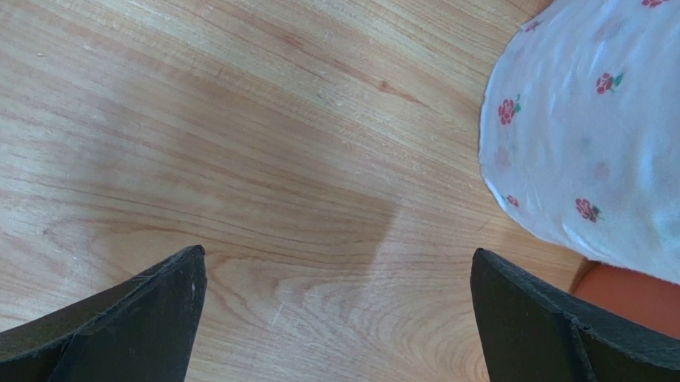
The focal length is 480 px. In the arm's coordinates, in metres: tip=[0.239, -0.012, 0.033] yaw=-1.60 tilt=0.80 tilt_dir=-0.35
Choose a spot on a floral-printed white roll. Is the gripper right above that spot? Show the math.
Floral-printed white roll: pixel (644, 142)
Going straight down, the gripper lands at: (314, 243)
Gap right in the picture ≈ 0.067 m
Gap up in the picture ≈ 0.038 m
Picture right, in the arm's axes = (cos(yaw), sin(yaw)) = (cos(-1.60), sin(-1.60)) = (-0.029, -1.000)
Picture up, in the arm's axes = (-sin(yaw), cos(yaw)) = (1.000, -0.029)
Move = gap right × picture right + gap up × picture up = 0.067 × (-0.029, -1.000) + 0.038 × (1.000, -0.029) = (0.036, -0.068) m
Target = tip + move = (0.239, -0.012) + (0.036, -0.068) = (0.275, -0.080) m
Distance to move = √(0.036² + (-0.068)²) = 0.077 m
Lined up (within 0.02 m)? 0.077 ≥ 0.02, so no
